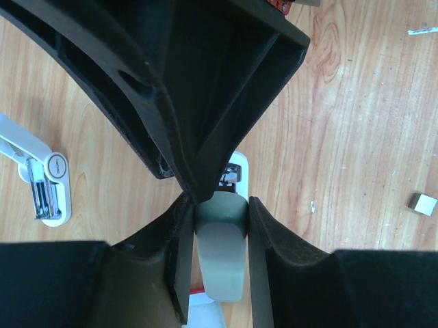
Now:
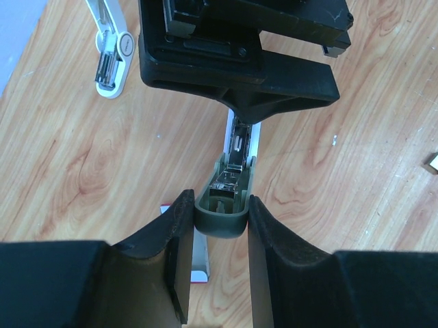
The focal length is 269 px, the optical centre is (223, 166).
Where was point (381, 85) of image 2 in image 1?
[342, 136]
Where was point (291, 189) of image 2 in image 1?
hidden
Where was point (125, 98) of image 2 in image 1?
[78, 219]
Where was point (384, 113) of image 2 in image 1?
[355, 165]
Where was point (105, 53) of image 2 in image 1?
[36, 182]
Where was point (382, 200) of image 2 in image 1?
hidden
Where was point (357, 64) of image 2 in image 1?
[311, 120]
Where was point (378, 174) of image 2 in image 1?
[367, 229]
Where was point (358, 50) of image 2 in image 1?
[308, 105]
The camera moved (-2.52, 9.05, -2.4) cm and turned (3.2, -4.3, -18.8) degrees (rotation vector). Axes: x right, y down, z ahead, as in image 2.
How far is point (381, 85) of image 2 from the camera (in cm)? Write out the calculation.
Match in image 1: (342, 136)
Lens distortion: small
Without the rotation = (342, 136) rotated by (-3.2, 4.3, 18.8) degrees = (368, 195)
Parallax in y = 195 − 85 = 110 px
Pixels from centre = 195 − 166 = 29 px
Depth = (focal length × move down − pixels from centre × move ahead) ÷ parallax = (269 × 9.05 − 29 × (-2.4)) ÷ 110 = (2434.45 − (-69.6)) ÷ 110 = 2504.05 ÷ 110 = 22.8 cm
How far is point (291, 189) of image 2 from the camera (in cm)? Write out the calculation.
Match in image 1: hidden, so can't triangulate
Depth by eye ≈ 23.4 cm
